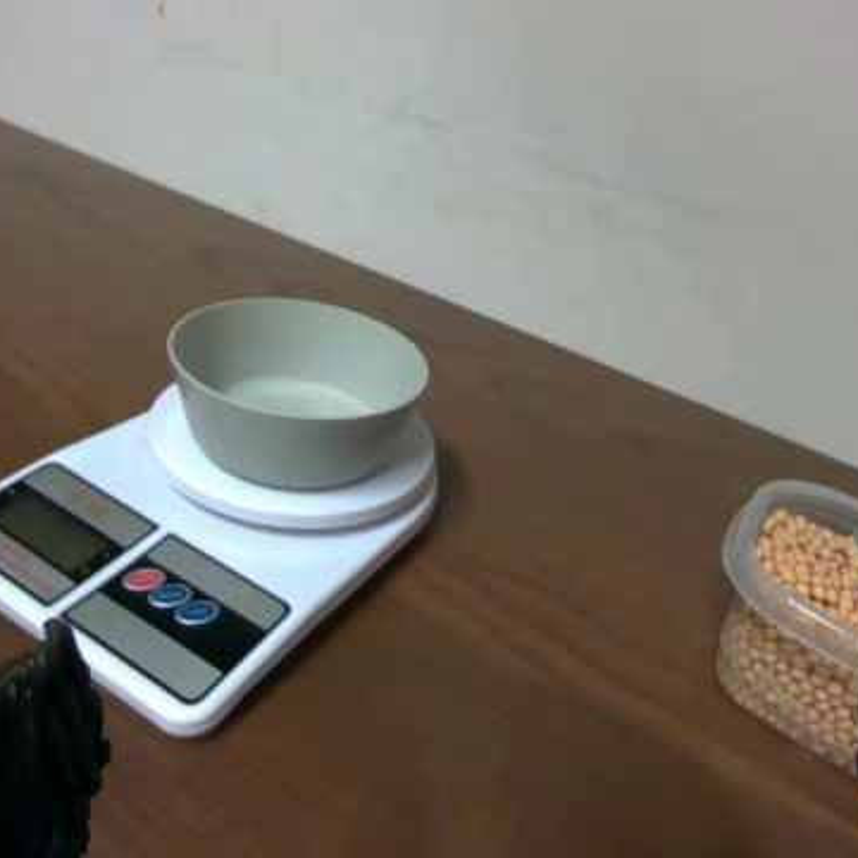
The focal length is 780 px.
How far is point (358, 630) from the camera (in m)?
0.335
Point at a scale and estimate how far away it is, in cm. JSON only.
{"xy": [194, 563], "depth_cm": 32.1}
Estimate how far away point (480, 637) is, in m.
0.347
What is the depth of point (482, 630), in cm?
35.0
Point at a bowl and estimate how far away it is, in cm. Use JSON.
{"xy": [299, 377], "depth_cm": 41.5}
